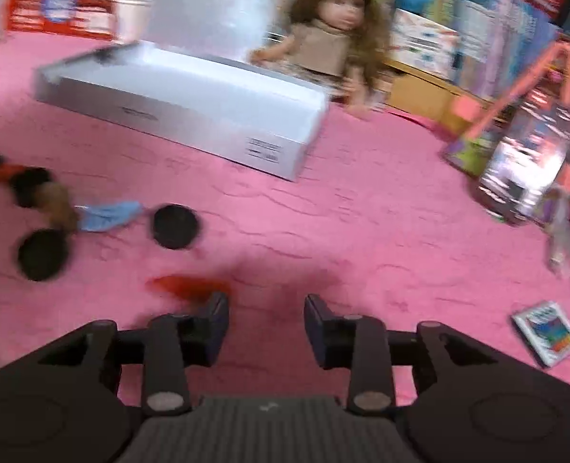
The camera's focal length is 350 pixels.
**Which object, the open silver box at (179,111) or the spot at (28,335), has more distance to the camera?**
The open silver box at (179,111)

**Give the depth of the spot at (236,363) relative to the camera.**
15.4 cm

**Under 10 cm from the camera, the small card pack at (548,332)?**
No

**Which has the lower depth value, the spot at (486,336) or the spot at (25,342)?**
The spot at (25,342)

